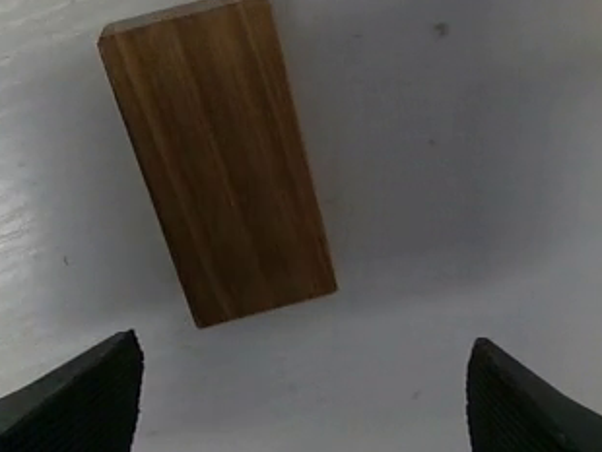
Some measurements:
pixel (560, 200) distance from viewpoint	17 cm.
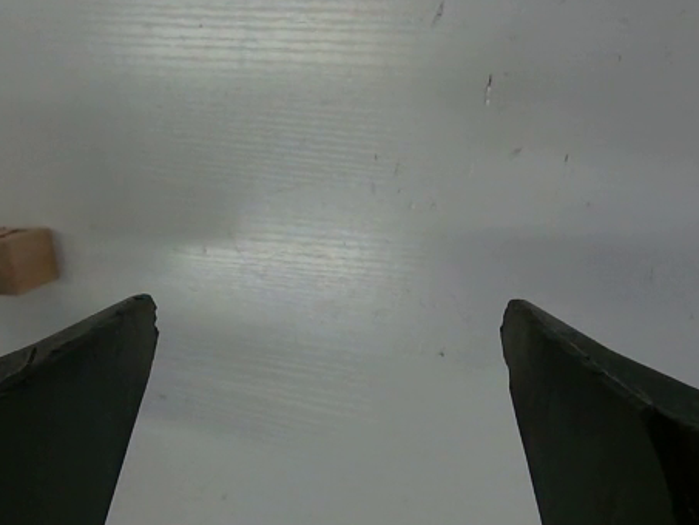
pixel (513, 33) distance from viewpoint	24 cm.
